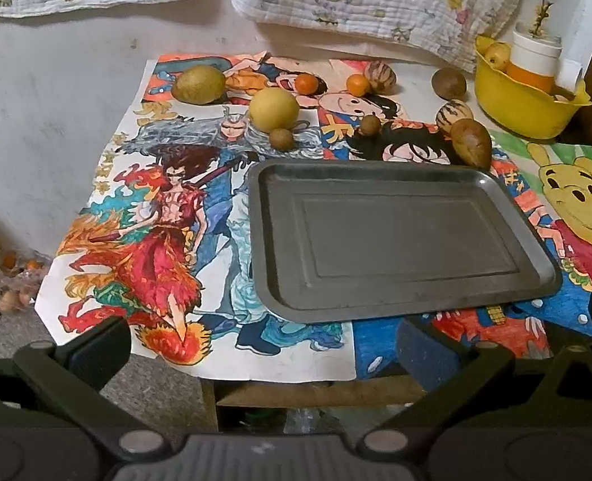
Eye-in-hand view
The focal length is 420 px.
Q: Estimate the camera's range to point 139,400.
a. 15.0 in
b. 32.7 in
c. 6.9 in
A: b
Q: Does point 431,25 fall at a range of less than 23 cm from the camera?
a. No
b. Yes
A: a
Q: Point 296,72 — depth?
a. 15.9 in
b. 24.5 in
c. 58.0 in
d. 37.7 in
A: b
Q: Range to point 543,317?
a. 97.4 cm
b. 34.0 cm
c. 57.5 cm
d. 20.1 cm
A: b
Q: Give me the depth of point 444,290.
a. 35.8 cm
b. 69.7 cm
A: a
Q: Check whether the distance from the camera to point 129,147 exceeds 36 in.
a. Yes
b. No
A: b
